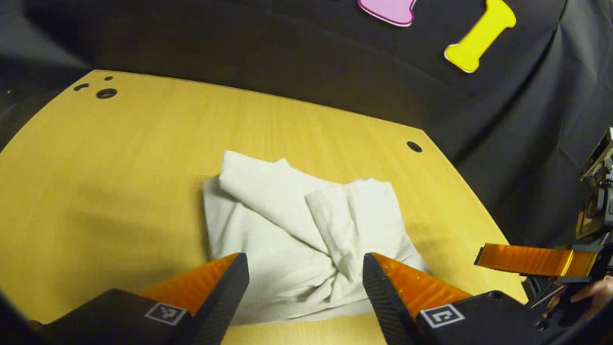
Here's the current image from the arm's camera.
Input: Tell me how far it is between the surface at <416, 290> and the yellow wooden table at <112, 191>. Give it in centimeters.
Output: Roughly 38.2 centimeters
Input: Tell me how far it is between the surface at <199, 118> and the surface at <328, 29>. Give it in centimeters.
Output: Roughly 34.8 centimeters
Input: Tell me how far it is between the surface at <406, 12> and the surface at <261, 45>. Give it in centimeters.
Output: Roughly 33.2 centimeters
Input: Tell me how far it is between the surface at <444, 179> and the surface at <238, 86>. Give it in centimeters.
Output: Roughly 61.4 centimeters
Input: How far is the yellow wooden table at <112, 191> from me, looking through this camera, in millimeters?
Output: Roughly 275 millimeters
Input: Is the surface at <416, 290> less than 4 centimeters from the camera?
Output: No
